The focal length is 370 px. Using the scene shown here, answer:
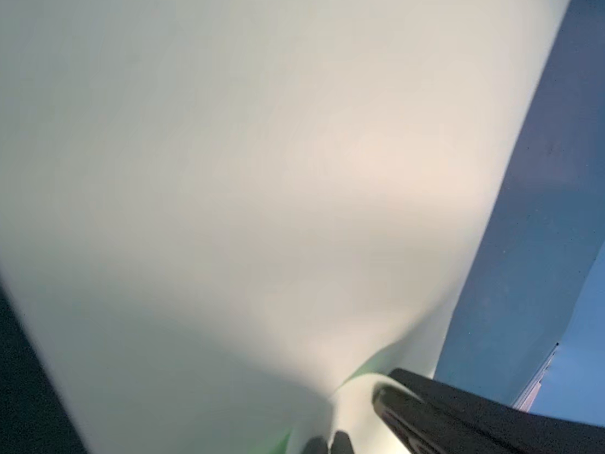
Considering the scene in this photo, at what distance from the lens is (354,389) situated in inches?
3.79

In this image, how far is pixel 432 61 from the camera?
0.192 ft

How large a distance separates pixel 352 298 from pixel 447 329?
70mm

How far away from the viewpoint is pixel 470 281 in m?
0.13

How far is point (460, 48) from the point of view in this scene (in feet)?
0.20

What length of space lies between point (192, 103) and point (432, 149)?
46 mm

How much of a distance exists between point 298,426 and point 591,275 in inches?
23.99

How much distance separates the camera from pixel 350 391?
95 millimetres

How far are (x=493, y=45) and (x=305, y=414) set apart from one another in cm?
8.3

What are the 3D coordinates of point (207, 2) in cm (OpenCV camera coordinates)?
(-1.0, -2.2, 4.0)

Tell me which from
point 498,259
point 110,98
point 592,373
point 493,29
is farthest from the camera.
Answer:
point 592,373

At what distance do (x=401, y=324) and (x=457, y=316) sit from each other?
0.04m

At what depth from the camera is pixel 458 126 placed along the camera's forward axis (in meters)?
0.07

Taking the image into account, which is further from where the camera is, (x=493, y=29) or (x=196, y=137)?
(x=493, y=29)

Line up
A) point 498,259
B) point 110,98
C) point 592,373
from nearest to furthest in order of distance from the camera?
point 110,98
point 498,259
point 592,373

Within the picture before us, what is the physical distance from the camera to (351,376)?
9.3cm

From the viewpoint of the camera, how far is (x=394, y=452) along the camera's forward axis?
12.1 cm

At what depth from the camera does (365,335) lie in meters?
0.09

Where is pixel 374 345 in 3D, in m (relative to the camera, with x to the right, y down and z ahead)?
(0.019, 0.029, 0.094)

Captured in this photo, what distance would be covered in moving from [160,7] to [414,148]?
1.76 inches

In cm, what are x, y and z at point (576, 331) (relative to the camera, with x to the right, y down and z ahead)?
(43.5, 15.4, 54.7)

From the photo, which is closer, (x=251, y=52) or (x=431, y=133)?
(x=251, y=52)

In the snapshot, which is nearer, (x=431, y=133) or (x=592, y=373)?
(x=431, y=133)
